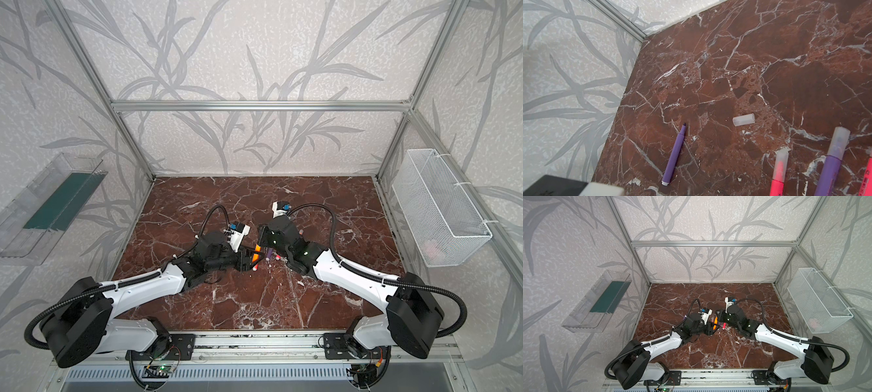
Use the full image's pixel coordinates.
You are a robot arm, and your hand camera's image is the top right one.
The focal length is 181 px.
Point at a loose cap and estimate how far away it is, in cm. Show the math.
Pixel: (743, 119)
Edge pixels: (733, 122), (754, 117)
Apparent size = √((754 - 733)² + (122 - 117)²) = 22 px
True size ≈ 3.8 cm
Depth = focal length · true size / apparent size = 181 · 3.8 / 22 = 31.3 cm
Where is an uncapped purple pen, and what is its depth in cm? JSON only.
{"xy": [673, 157], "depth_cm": 37.4}
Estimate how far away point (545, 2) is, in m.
0.54
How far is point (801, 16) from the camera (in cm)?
33.7
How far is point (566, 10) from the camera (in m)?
0.58
